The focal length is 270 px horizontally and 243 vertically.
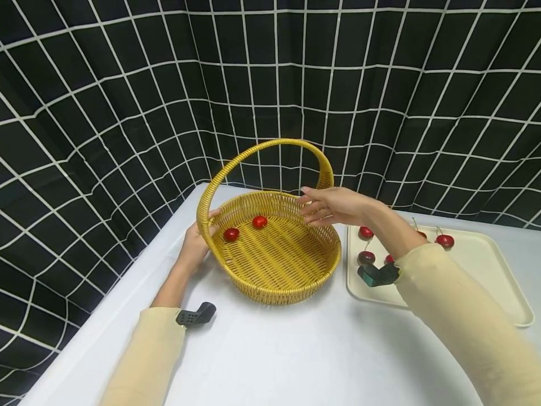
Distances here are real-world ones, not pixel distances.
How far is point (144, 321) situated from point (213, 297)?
12.7 centimetres

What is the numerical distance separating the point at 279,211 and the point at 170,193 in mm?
305

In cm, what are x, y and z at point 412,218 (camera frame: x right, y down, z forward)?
(31.5, 3.8, 58.6)

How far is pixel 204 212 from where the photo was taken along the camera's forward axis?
1.209 ft

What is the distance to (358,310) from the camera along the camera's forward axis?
457mm

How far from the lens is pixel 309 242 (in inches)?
22.54

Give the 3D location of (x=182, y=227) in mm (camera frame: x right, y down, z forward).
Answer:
(-205, 62, 627)

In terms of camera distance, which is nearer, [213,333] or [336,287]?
[213,333]

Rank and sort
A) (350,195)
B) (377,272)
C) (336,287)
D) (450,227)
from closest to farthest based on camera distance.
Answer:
(377,272)
(350,195)
(336,287)
(450,227)

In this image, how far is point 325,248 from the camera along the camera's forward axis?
551 millimetres

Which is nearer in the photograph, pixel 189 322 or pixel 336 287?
pixel 189 322

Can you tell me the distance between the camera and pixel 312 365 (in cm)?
39.3

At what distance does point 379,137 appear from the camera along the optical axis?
55.0 centimetres

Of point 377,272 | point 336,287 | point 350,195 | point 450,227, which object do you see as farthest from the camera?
point 450,227

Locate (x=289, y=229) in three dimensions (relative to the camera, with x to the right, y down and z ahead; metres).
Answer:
(0.043, 0.065, 0.603)

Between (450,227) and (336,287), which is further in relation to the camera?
(450,227)

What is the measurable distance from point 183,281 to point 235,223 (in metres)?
0.197

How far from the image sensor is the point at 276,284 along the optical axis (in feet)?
1.628

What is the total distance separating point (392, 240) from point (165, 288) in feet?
1.148

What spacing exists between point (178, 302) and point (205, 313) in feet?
0.162

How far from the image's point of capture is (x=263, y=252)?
21.99 inches

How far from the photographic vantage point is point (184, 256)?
47.1 centimetres

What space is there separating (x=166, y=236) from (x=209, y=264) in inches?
5.56
